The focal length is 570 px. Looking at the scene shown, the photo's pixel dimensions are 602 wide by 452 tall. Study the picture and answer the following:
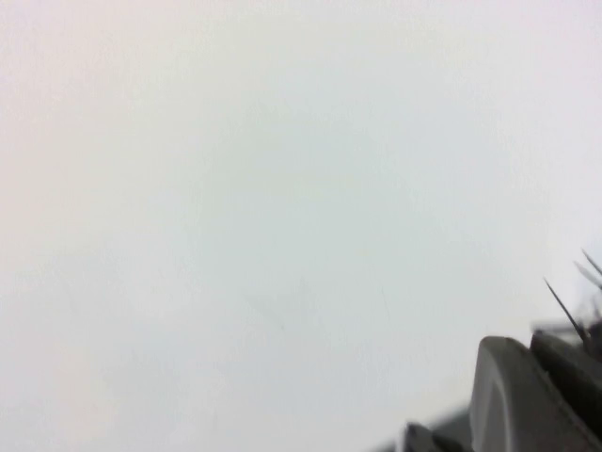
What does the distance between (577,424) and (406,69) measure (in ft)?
1.939

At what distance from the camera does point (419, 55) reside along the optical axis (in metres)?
0.630

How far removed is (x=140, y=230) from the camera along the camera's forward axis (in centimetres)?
59.4

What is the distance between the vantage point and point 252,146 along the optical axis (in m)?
0.600

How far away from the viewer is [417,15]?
61.3cm

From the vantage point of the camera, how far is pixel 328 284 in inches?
27.73

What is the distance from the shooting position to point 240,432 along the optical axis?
735 millimetres

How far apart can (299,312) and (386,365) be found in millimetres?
170

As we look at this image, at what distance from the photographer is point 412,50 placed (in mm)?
625

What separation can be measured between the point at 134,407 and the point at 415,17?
534 millimetres

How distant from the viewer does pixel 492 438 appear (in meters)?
0.103

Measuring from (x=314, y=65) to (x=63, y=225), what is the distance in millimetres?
299

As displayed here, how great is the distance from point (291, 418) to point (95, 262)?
1.118ft

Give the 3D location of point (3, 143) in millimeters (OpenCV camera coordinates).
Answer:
(-272, -80, 524)

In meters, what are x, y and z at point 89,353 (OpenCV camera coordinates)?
(-0.230, 0.132, 0.621)

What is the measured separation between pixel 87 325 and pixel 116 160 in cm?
18.2

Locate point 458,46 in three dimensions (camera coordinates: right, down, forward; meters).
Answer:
(0.173, -0.206, 0.643)

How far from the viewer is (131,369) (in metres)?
0.646
